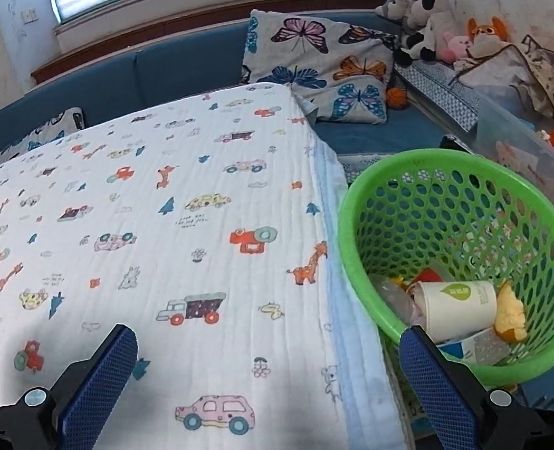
I want to know how far pixel (224, 304) is from the camera.

In camera coordinates, pixel (224, 304) has a depth of 24.7 cm.

Which is closest to the camera between pixel (86, 448) and pixel (301, 161)?

In the comparison between pixel (86, 448) and pixel (301, 161), the closer to the camera is pixel (86, 448).

Depth to pixel (241, 207), please.

Pixel (241, 207) has a depth from the camera of 33.2 cm.

